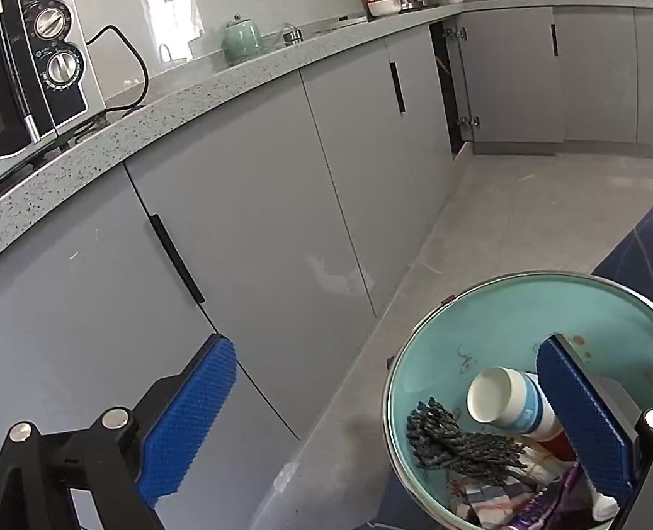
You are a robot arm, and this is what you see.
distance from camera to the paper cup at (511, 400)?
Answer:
27.6 cm
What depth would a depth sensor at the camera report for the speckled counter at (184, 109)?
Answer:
45.8 cm
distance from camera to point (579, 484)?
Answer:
19.2 cm
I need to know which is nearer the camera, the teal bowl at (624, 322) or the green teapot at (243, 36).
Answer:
The teal bowl
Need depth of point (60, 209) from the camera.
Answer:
36.0 cm
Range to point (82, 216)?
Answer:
38.7 cm
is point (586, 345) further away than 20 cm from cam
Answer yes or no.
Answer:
Yes
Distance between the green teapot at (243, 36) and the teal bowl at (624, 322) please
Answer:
125.8 cm
